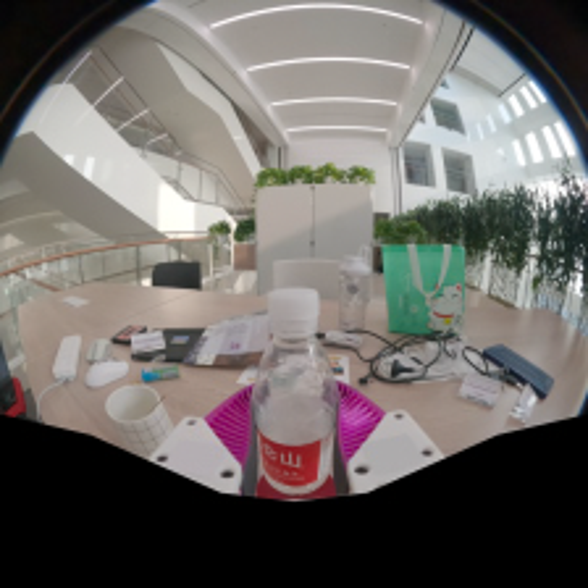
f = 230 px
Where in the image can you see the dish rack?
Not in the image

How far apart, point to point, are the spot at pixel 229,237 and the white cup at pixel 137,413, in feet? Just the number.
10.6

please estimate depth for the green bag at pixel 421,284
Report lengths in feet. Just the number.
1.7

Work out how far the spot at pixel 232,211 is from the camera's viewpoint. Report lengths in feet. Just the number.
19.9

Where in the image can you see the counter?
185,395

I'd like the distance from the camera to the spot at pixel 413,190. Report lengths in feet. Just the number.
19.9

